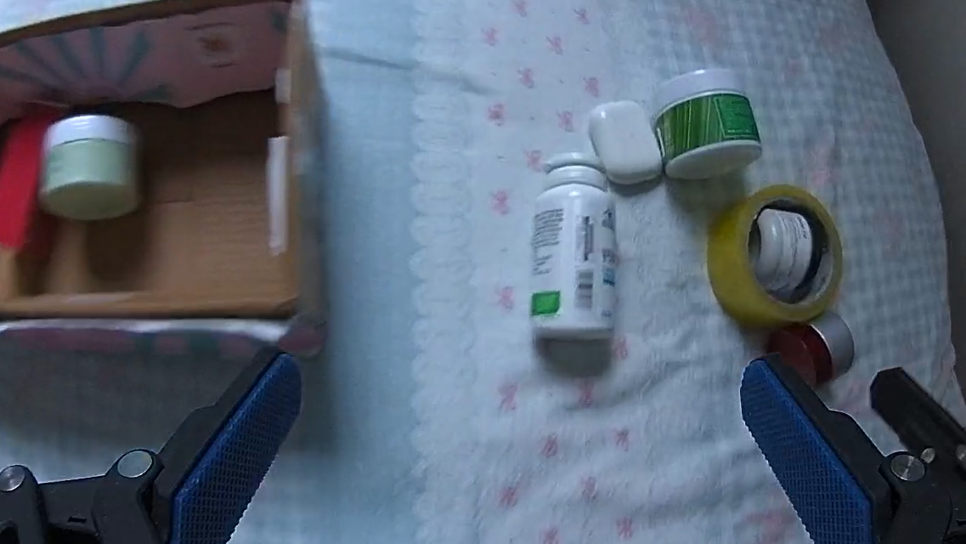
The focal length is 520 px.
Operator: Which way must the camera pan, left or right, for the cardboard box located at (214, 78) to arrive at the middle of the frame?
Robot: left
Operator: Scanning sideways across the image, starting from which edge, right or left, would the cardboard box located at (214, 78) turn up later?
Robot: right
